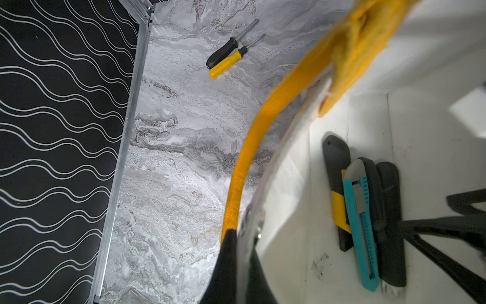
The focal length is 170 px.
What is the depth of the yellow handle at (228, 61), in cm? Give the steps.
Actual size ≈ 7.4 cm
Edges: (209, 76), (240, 53)
Size in the image = √((240 − 209)² + (76 − 53)²) = 39 px
Distance = focal length × actual size ÷ size in the image = 170 × 7.4 ÷ 39 = 32.3 cm
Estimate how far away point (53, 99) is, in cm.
30.0
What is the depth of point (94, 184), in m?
0.35
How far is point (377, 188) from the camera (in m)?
0.24
